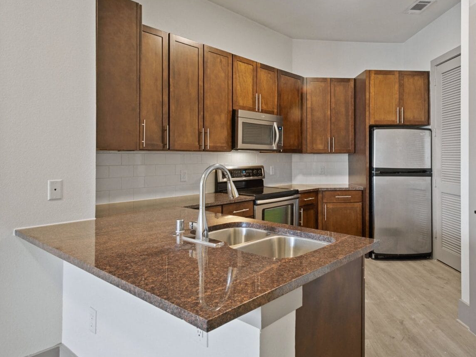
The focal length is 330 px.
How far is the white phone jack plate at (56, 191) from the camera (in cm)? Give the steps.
Edges: (55, 179), (55, 200)
True span ≈ 10.9 cm
Apparent span = 200 − 179 = 21 px
Depth = focal length × true span ÷ apparent span = 330 × 10.9 ÷ 21 = 171.3 cm
